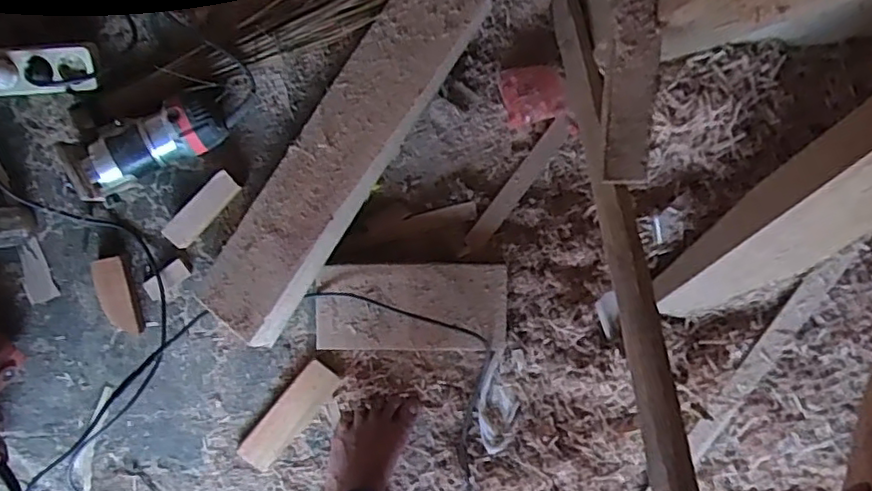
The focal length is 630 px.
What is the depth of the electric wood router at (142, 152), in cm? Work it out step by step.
Opposite edges: (67, 177), (222, 115)
Real size: about 22.4 cm
Size in the image = sqrt((222 - 67)^2 + (177 - 115)^2) = 167 px
Distance from the camera = focal length * real size / size in the image = 630 * 22.4 / 167 = 84.5 cm
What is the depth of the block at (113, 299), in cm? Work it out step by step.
Opposite edges: (104, 257), (130, 334)
Real size: about 11.6 cm
Size in the image = sqrt((130 - 104)^2 + (334 - 257)^2) = 81 px
Distance from the camera = focal length * real size / size in the image = 630 * 11.6 / 81 = 90.2 cm
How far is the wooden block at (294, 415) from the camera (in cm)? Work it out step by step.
Opposite edges: (330, 369), (248, 464)
Real size: about 19.0 cm
Size in the image = sqrt((330 - 248)^2 + (464 - 369)^2) = 125 px
Distance from the camera = focal length * real size / size in the image = 630 * 19.0 / 125 = 95.8 cm
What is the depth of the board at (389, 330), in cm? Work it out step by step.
Opposite edges: (315, 308), (507, 308)
Real size: about 26.6 cm
Size in the image = 507 - 315 = 192 px
Distance from the camera = focal length * real size / size in the image = 630 * 26.6 / 192 = 87.3 cm
